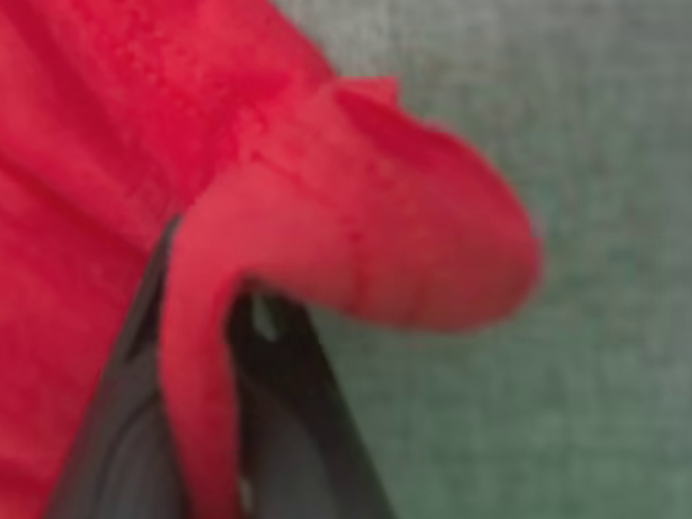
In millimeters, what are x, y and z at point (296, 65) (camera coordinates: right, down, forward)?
(-6, -23, 96)

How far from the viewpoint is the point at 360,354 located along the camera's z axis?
4.02 inches

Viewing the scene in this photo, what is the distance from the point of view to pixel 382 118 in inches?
3.71

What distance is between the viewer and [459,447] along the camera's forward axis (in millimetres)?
103

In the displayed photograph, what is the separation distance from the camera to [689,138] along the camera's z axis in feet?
0.328

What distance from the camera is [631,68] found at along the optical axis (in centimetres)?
9.9

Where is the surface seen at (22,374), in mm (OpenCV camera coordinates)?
(-41, 15, 100)

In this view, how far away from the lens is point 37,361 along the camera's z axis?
3.92 inches

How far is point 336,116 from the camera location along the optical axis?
0.090 m

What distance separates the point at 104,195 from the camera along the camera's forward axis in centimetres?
9.8

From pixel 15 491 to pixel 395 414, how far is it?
51 millimetres

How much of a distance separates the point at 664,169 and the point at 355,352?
0.138ft

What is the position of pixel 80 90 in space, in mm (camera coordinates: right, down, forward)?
(-34, -21, 97)

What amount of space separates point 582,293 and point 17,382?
7.1cm

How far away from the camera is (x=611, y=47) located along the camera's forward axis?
9.9 centimetres

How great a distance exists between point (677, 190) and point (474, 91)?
0.085 ft
